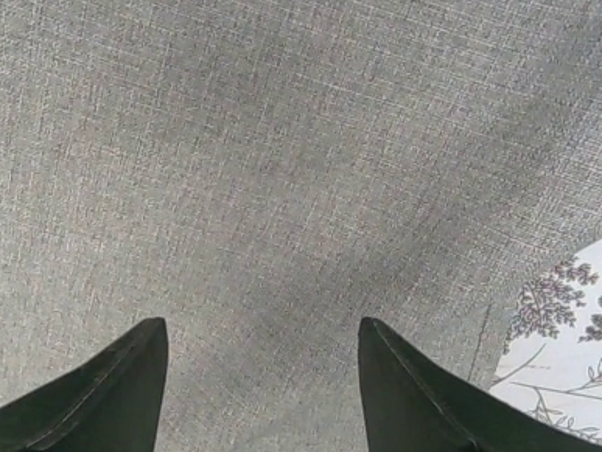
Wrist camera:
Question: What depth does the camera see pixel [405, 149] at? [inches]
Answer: 8.3 in

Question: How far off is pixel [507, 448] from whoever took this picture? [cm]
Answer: 7.3 cm

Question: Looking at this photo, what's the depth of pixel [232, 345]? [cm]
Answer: 24.8 cm

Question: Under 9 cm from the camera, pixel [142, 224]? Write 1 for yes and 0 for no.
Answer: 0

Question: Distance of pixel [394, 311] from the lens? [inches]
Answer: 9.5 in

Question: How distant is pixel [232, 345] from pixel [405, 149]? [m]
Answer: 0.105 m

